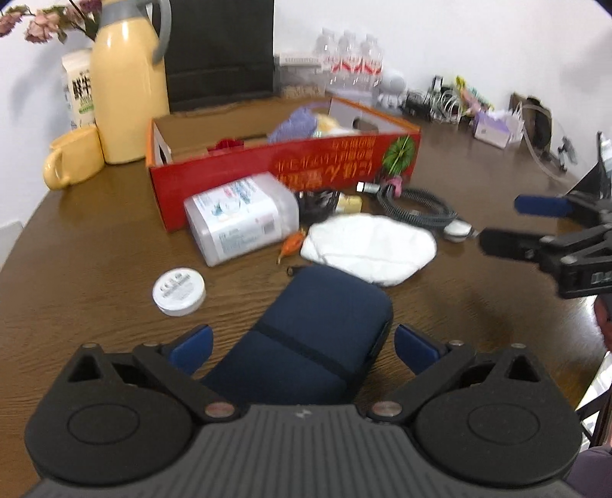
Along the viewing direction, how far away is pixel [230, 80]? No need to be exact. -> around 504 millimetres
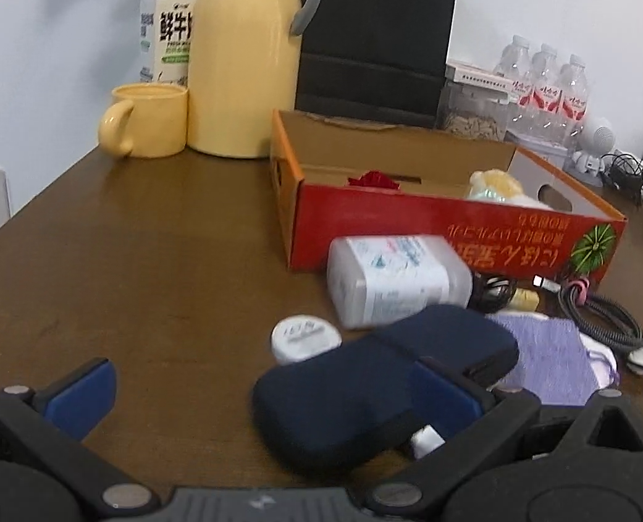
Along the viewing direction, how far away is pixel [249, 382]? No need to be exact. -> around 244 millimetres
